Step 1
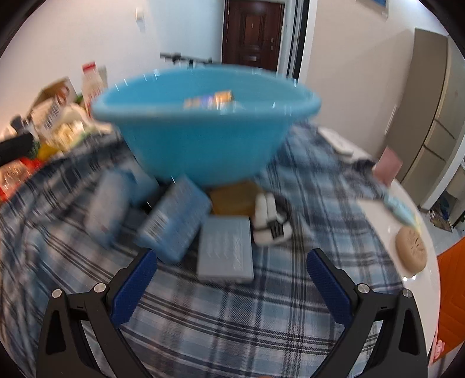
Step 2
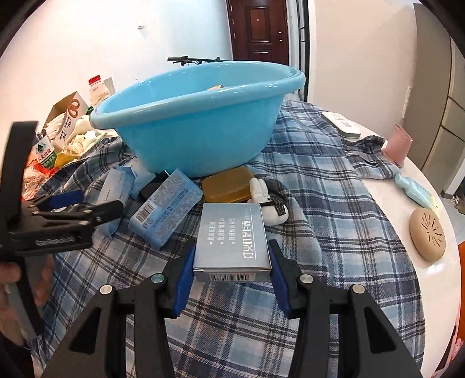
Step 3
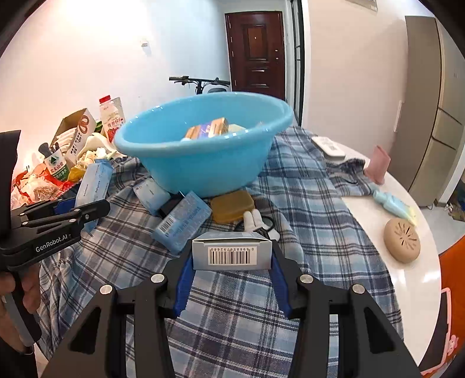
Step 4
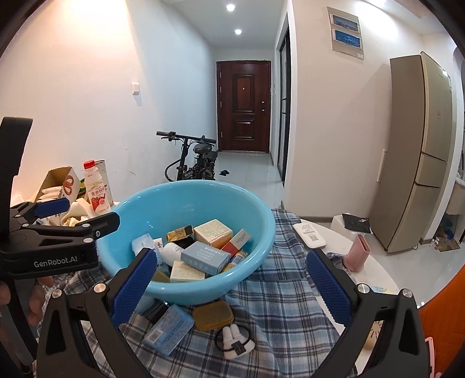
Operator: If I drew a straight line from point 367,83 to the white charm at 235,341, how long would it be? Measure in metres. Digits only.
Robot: 1.827
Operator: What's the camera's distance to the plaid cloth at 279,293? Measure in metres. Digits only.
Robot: 0.273
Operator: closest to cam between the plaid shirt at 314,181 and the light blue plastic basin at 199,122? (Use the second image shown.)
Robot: light blue plastic basin
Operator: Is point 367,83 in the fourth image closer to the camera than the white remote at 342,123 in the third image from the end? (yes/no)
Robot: no
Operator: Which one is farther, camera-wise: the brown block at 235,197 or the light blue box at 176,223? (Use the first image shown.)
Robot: brown block
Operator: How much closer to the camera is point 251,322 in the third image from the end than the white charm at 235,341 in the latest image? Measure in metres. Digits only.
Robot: 0.068
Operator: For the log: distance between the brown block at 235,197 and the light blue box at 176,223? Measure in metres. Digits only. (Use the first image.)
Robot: 0.073
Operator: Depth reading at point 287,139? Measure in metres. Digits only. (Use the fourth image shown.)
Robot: 2.368
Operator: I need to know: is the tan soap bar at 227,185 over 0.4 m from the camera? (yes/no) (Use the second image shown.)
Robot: no
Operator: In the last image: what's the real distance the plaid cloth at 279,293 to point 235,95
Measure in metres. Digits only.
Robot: 4.008
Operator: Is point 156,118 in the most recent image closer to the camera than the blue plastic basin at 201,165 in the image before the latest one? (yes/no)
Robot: no
